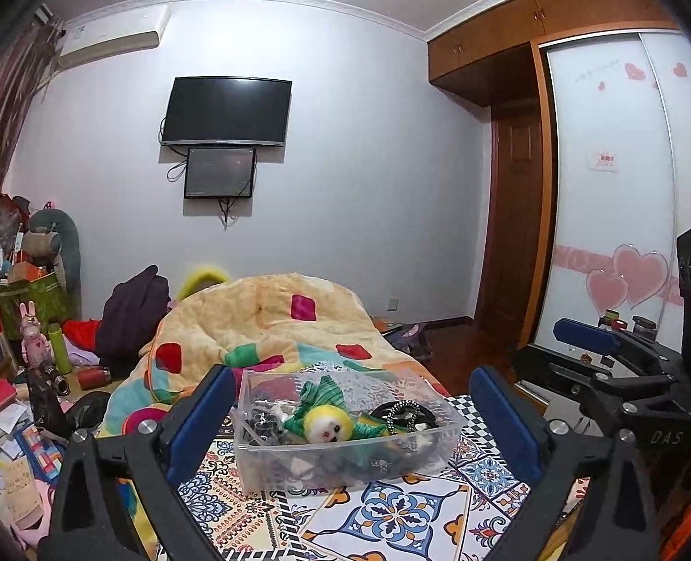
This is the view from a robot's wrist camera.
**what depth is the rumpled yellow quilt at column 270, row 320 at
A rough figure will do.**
Approx. 0.84 metres.

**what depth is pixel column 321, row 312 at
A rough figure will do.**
Approx. 0.94 metres.

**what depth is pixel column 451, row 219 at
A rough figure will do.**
Approx. 2.14 metres.

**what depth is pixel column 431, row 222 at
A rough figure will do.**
Approx. 2.07 metres.

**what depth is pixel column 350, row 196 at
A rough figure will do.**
Approx. 1.78 metres.

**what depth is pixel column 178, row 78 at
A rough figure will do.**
Approx. 1.11 metres.

